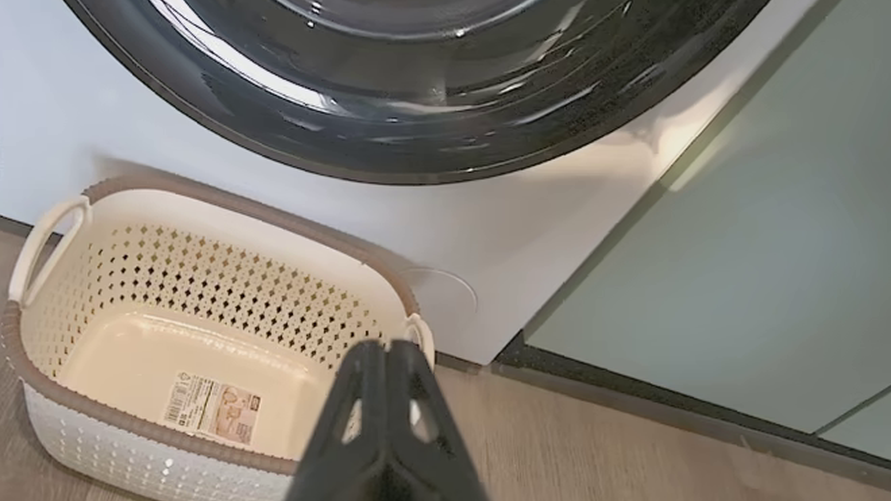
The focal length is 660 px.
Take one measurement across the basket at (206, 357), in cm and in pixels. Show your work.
Actual size ≈ 24.8 cm
Opposite edges: (157, 499), (260, 206)
Apparent size = √((260 - 157)² + (499 - 206)²) = 311 px
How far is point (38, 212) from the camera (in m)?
0.611
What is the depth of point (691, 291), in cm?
62.0
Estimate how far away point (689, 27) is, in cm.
40.0
